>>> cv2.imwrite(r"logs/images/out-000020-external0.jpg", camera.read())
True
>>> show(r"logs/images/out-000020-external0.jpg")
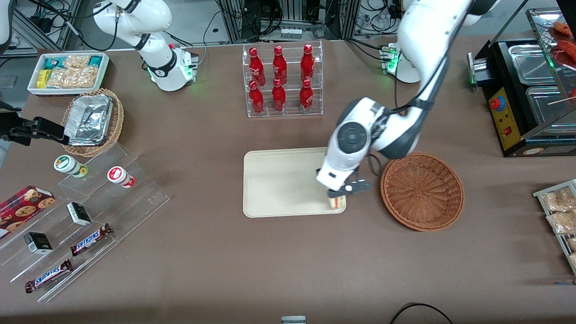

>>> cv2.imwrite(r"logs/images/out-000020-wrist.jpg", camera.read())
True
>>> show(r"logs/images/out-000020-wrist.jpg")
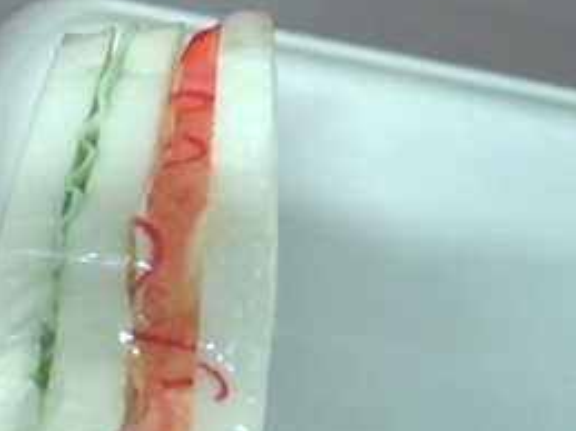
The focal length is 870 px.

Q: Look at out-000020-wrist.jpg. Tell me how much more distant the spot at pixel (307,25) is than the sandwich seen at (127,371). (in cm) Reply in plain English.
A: The range offset of the spot at pixel (307,25) beyond the sandwich seen at (127,371) is 14.0 centimeters.
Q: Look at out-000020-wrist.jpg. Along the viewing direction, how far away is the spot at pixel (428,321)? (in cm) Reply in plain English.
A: Relative to the camera, the spot at pixel (428,321) sits at a depth of 28.5 centimeters.
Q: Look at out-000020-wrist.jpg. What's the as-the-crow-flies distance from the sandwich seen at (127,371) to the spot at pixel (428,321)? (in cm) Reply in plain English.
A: The distance from the sandwich seen at (127,371) to the spot at pixel (428,321) is 17.1 centimeters.
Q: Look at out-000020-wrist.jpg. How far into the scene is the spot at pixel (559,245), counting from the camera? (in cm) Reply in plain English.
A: Along the camera's viewing axis, the spot at pixel (559,245) is 28.4 centimeters out.
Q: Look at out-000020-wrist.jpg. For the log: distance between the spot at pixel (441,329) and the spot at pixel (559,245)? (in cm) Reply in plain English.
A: The distance of the spot at pixel (441,329) from the spot at pixel (559,245) is about 4.5 centimeters.
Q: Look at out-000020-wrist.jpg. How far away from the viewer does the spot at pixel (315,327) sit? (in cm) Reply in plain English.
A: The spot at pixel (315,327) sits 28.2 centimeters from the camera.
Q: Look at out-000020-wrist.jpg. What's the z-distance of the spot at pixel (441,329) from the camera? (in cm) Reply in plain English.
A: Along the camera's viewing axis, the spot at pixel (441,329) is 28.6 centimeters out.
